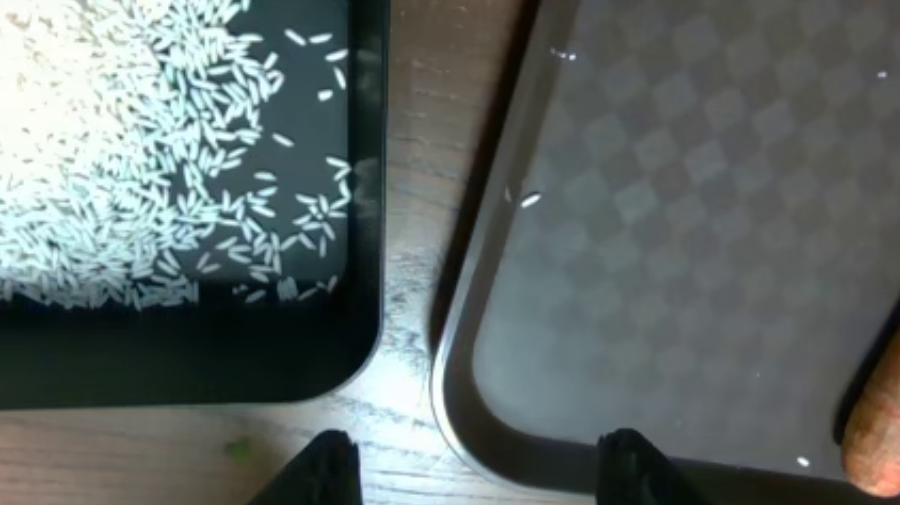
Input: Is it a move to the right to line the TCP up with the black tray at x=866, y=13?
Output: yes
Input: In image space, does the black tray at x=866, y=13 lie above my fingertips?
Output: yes
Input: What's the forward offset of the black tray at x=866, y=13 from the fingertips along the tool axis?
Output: 15.1 centimeters
